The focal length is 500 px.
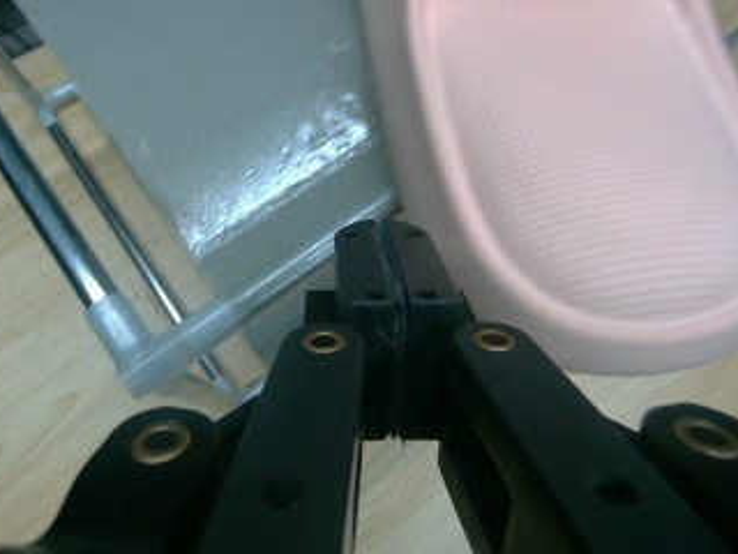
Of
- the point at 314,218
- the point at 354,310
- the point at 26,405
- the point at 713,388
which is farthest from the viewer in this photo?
the point at 713,388

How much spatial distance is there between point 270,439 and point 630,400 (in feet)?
1.115

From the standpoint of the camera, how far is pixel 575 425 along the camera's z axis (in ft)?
0.202

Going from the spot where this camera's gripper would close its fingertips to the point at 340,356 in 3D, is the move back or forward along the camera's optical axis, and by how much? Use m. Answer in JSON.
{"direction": "back", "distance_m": 0.032}

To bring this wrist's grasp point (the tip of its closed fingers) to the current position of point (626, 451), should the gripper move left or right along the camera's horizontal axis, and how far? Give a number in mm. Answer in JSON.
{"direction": "right", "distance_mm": 30}

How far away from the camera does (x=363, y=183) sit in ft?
0.544

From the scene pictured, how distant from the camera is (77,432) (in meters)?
0.295

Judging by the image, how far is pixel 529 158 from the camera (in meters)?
0.152

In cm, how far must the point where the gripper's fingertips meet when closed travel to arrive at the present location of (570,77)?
10.9

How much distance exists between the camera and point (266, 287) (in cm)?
15.4

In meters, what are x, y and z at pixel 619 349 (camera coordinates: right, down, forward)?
(0.059, 0.017, 0.120)

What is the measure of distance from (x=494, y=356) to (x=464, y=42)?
0.426 feet

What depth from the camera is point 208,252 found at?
0.156 meters

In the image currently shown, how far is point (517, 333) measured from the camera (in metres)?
0.083

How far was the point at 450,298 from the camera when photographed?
0.091 m

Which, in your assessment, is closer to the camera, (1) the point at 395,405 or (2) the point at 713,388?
(1) the point at 395,405

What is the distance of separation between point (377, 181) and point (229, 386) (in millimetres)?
193

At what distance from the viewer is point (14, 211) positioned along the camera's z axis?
1.104 ft

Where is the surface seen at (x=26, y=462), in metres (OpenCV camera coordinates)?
(-0.207, 0.112, 0.290)

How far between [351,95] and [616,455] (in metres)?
0.147

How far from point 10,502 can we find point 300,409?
1.052 ft

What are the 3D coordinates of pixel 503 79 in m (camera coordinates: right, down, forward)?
(0.044, -0.064, 0.165)

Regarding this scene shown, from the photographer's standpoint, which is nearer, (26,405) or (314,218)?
(314,218)

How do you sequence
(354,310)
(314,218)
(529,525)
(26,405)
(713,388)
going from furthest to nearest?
(713,388), (26,405), (314,218), (354,310), (529,525)

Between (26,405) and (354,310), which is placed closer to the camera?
(354,310)

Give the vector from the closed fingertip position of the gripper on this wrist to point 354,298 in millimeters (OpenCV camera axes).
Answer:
(-2, 8, -18)

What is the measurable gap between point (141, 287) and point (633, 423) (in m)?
0.335
